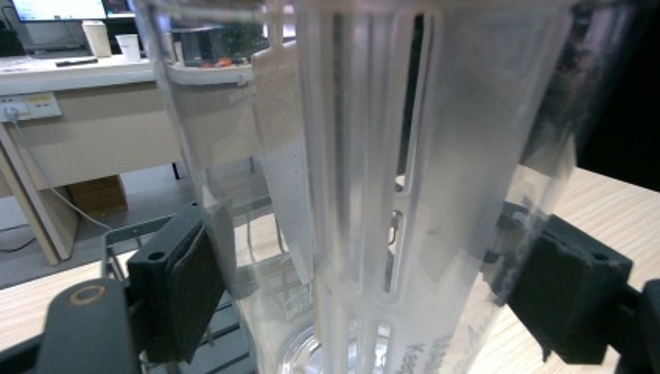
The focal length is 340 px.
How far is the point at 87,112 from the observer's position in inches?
49.09

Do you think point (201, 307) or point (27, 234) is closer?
point (201, 307)

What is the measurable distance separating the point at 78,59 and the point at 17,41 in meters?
3.009

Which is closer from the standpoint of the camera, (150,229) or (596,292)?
(596,292)

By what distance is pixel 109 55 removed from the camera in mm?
1546

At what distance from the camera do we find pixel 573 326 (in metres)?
0.067

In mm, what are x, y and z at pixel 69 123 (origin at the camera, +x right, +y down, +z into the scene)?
(-962, -235, 1235)

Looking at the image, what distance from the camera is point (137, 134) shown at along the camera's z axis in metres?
1.353

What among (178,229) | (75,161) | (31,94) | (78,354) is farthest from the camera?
(75,161)

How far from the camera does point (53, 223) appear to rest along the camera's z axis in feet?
4.437

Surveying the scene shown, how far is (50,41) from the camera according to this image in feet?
11.265

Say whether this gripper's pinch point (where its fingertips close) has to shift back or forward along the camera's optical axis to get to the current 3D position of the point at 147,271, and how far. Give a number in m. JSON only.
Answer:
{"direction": "back", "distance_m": 0.049}

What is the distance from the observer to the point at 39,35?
3397 mm

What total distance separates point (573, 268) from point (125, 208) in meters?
2.059

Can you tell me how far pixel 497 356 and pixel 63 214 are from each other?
176.1 cm

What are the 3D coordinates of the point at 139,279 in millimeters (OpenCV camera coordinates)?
(-37, 18, 65)

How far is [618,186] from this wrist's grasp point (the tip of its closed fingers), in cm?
57.1

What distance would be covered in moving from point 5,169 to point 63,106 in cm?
29.6

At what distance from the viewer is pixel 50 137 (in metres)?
1.228

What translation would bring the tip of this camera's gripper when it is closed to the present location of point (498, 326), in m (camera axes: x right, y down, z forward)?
(0.131, 0.108, 0.167)

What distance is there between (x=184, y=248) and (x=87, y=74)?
1.457 m

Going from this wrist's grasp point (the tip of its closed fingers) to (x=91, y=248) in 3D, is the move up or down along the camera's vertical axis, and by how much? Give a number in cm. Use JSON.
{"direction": "down", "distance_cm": 26.1}

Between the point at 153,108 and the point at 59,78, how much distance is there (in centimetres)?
29.8

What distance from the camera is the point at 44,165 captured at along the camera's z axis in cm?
125.8

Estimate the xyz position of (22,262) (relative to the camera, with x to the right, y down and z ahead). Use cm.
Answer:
(-127.8, 31.1, 139.3)

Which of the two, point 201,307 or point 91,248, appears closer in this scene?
point 201,307

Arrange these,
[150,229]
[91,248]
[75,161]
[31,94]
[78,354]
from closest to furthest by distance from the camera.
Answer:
[78,354]
[150,229]
[31,94]
[75,161]
[91,248]
